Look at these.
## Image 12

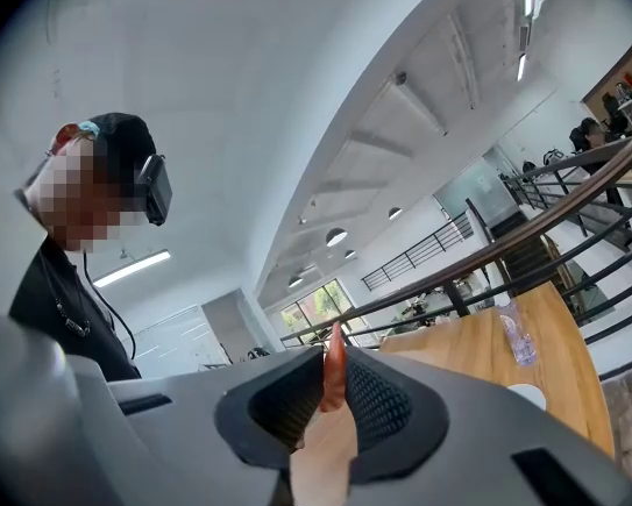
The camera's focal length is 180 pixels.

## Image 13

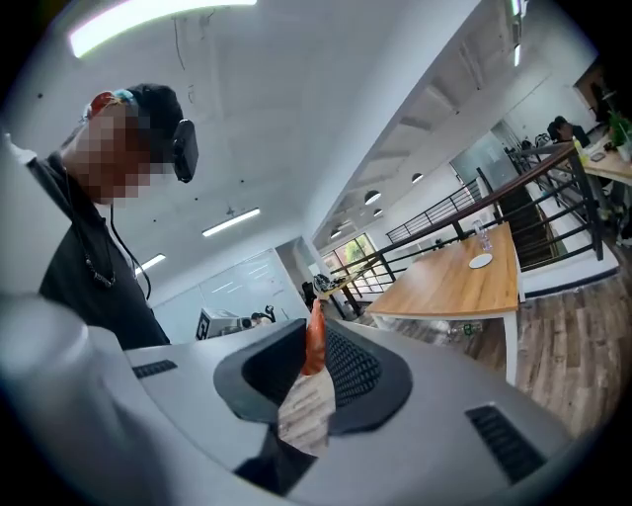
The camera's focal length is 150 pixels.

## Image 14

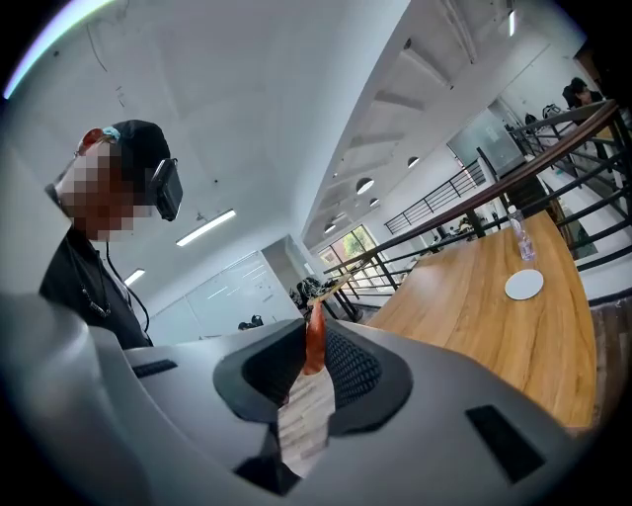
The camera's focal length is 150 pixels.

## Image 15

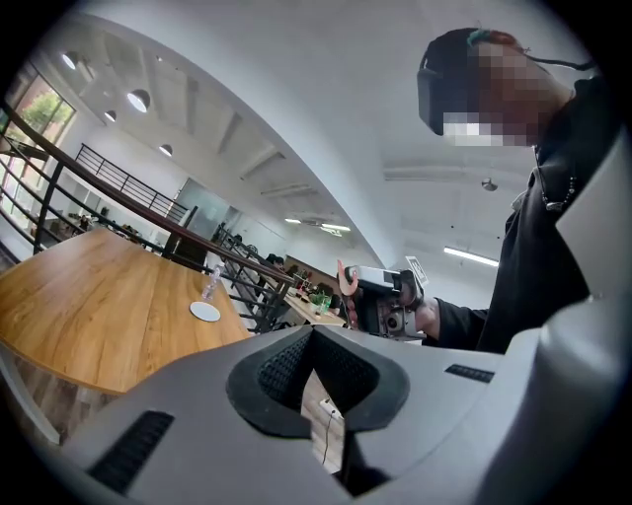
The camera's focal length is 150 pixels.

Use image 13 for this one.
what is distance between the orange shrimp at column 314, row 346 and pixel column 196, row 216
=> about 3.97 meters
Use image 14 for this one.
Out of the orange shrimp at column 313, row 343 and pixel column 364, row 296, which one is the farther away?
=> pixel column 364, row 296
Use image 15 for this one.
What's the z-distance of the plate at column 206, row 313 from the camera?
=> about 0.56 meters
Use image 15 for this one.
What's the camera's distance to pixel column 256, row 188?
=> about 6.02 meters
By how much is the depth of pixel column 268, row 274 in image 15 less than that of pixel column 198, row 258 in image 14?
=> 1.50 meters
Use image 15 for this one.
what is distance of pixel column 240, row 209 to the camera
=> about 5.91 meters
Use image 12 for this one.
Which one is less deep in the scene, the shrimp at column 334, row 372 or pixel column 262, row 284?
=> the shrimp at column 334, row 372
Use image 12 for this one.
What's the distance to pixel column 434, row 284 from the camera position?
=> about 0.83 meters
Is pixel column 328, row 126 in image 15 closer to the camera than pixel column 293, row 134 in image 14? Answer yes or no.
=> yes
